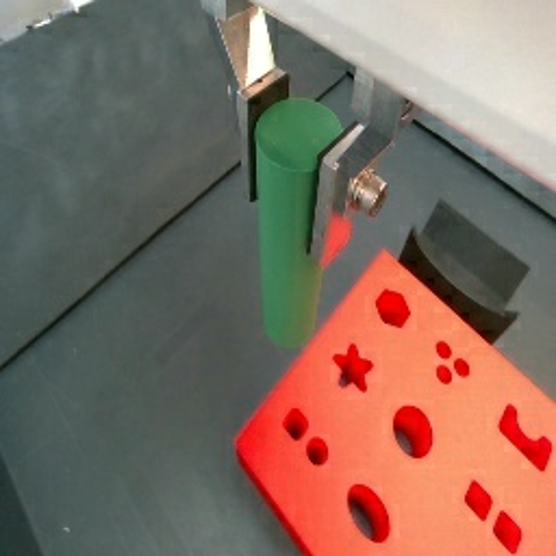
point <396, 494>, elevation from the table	5.0 cm
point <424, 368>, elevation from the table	5.0 cm
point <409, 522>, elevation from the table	5.0 cm
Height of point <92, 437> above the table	0.0 cm
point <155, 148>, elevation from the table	5.7 cm
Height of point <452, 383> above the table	5.0 cm
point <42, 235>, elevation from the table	5.4 cm
